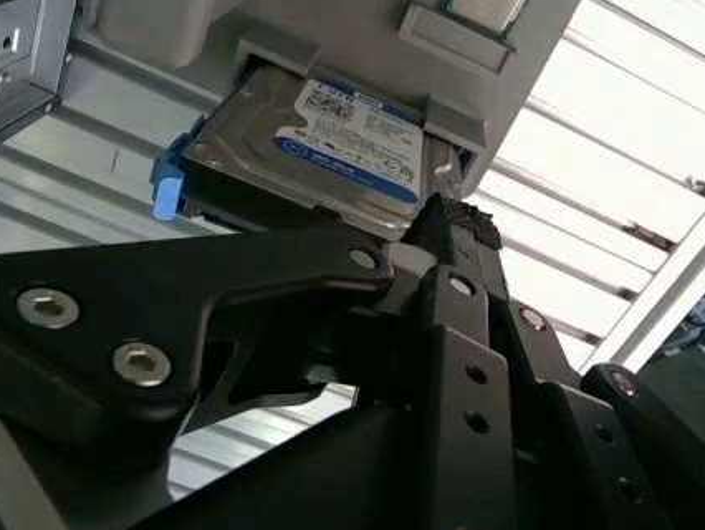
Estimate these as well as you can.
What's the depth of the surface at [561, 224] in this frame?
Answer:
Depth: 0.383 m.
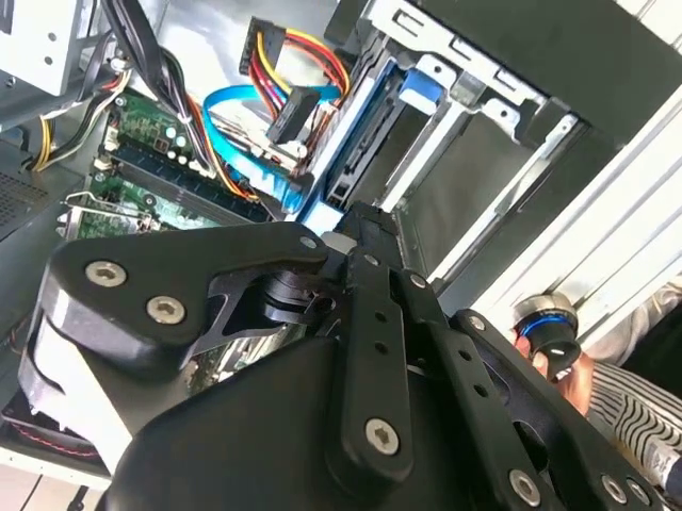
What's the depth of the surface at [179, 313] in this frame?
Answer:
Depth: 0.072 m.
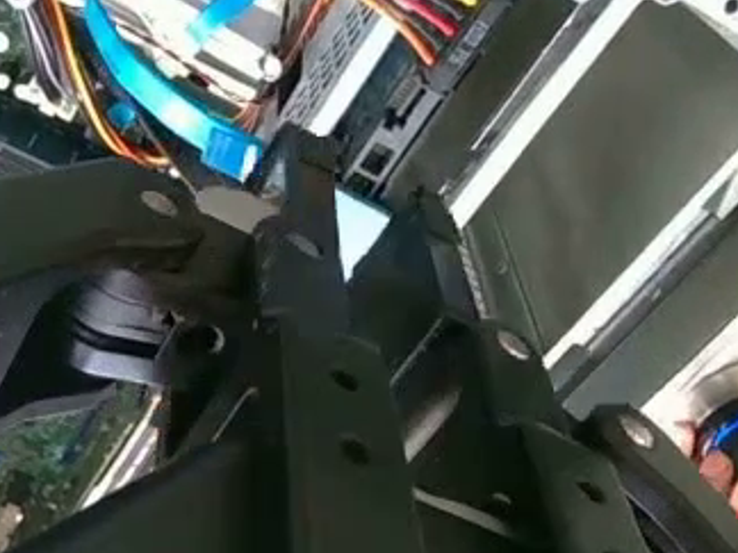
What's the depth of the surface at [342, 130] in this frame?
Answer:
Depth: 0.221 m.
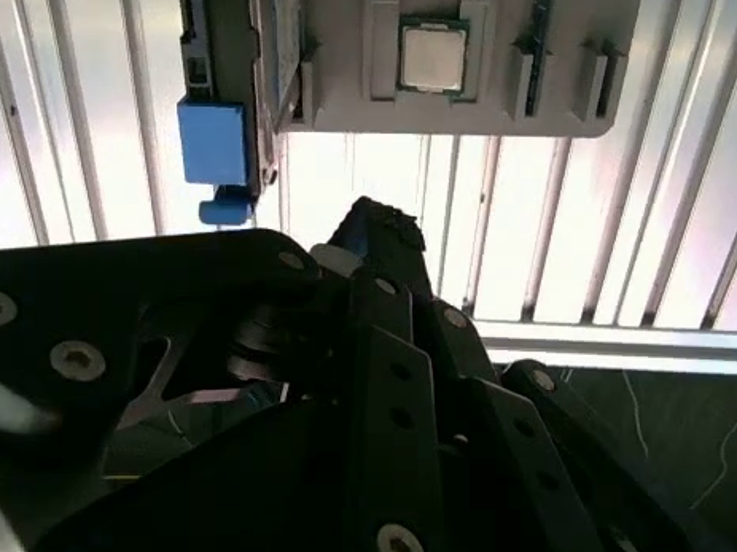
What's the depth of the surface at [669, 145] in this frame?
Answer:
Depth: 0.365 m.
